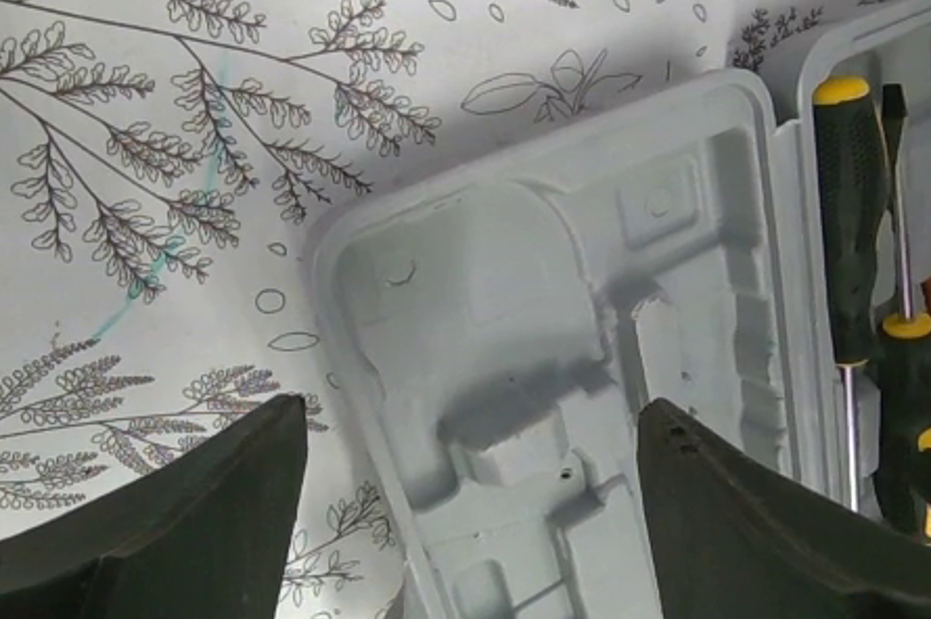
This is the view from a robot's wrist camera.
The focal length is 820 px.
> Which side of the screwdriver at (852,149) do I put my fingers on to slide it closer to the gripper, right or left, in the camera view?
right
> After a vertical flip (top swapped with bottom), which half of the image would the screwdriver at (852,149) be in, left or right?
right
